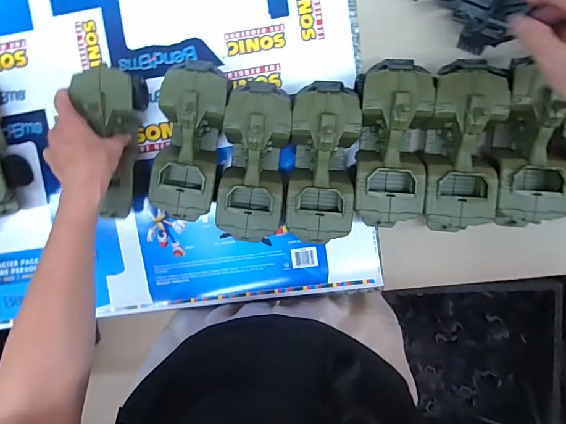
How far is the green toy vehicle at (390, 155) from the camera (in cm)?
45.8
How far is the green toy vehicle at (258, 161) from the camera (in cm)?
47.6
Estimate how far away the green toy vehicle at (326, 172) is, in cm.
46.8
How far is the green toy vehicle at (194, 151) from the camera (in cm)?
47.9
